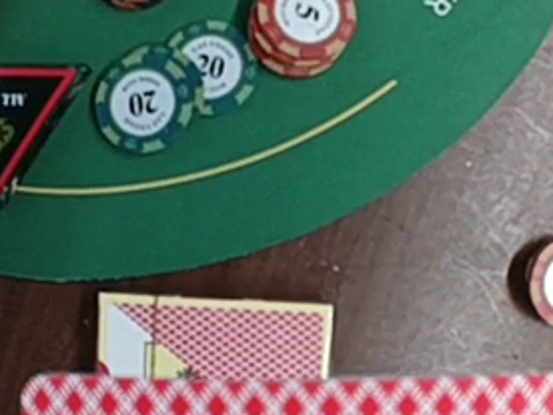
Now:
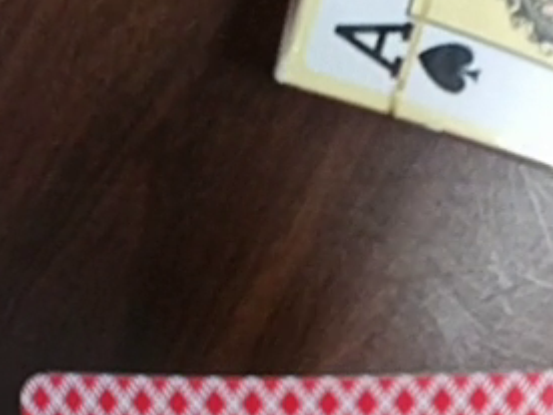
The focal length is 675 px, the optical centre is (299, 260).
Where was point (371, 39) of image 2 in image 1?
out of view
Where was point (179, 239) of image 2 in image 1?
out of view
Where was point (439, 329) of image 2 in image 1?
out of view
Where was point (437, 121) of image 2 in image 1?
out of view
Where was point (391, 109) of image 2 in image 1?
out of view
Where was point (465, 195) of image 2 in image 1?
out of view
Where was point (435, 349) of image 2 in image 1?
out of view
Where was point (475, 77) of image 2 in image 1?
out of view
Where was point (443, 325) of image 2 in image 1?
out of view
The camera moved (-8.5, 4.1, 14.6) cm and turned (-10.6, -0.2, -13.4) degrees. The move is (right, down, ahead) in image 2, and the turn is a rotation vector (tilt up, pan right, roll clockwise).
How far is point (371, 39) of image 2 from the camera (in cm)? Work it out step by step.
Same point in image 1: out of view, so can't triangulate
Depth by eye ≈ 11.4 cm
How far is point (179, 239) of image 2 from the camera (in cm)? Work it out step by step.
Same point in image 1: out of view, so can't triangulate
Depth by eye ≈ 14.2 cm
